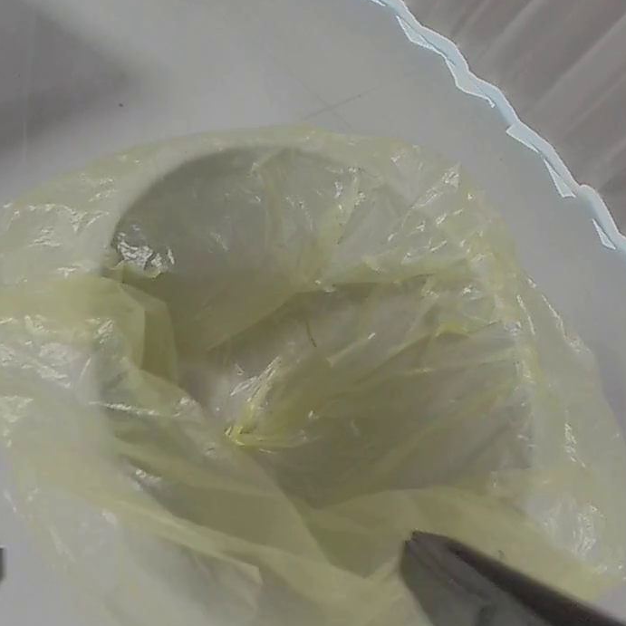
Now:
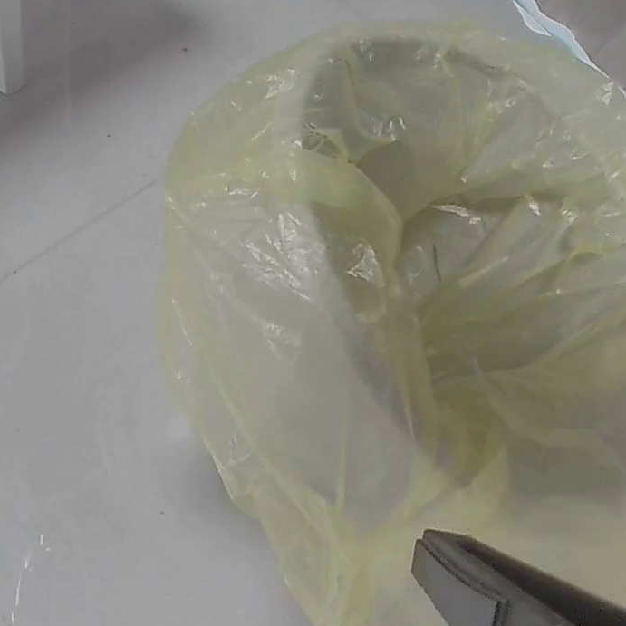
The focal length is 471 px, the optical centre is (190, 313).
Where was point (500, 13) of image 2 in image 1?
[431, 75]
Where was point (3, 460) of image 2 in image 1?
out of view
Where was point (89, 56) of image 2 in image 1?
[31, 107]
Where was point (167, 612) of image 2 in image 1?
out of view
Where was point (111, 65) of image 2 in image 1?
[51, 117]
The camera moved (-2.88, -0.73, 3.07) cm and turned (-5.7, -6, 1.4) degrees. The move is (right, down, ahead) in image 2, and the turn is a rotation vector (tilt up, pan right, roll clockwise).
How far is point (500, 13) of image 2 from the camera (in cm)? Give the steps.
Same point in image 1: (431, 75)
Lens distortion: too large to triangulate
Estimated depth: about 82.1 cm
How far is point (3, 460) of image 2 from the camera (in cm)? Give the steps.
Same point in image 1: out of view, so can't triangulate
Estimated depth: about 30.2 cm
